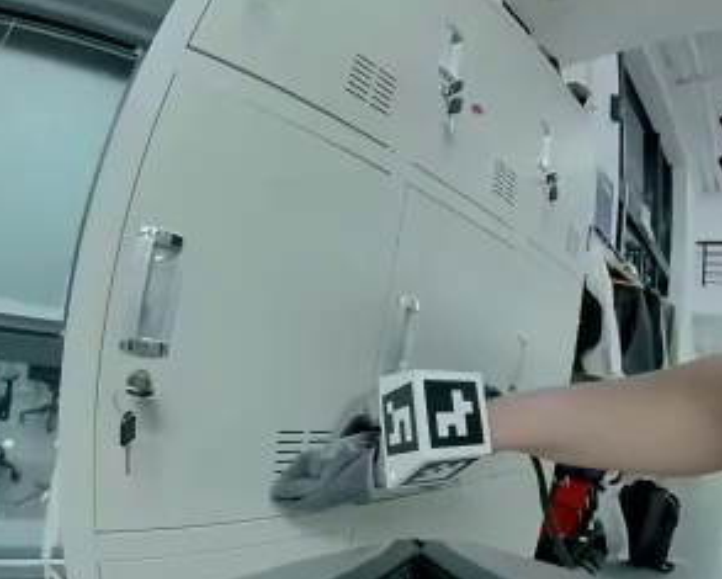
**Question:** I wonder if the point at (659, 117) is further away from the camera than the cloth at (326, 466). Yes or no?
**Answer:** yes

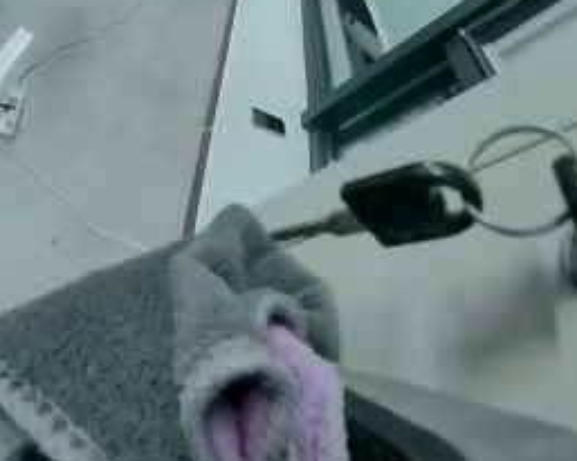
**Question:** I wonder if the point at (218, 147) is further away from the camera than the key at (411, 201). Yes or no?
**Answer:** yes

